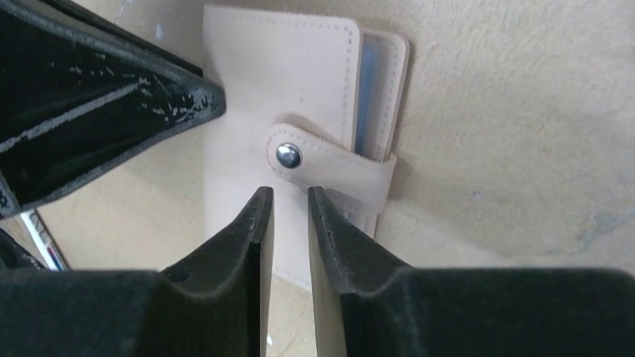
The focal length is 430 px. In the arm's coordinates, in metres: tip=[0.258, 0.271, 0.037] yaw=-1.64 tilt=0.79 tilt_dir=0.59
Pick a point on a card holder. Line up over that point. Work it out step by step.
Card holder: at (308, 70)
Going straight down, the gripper lands at: (327, 170)
Offset right in the image ≈ 0.001 m
Offset up in the image ≈ 0.042 m
Image right, in the arm's axes = (cos(yaw), sin(yaw)) = (cos(-1.64), sin(-1.64)) = (-0.069, -0.998)
Image up, in the arm's axes = (-sin(yaw), cos(yaw)) = (0.998, -0.069)
Move = offset right × image right + offset up × image up = 0.001 × (-0.069, -0.998) + 0.042 × (0.998, -0.069) = (0.042, -0.004) m
Goal = tip + move = (0.258, 0.271) + (0.042, -0.004) = (0.300, 0.267) m
Length of the move = √(0.042² + (-0.004)²) = 0.042 m
Lined up already (within 0.02 m)? 0.042 ≥ 0.02, so no
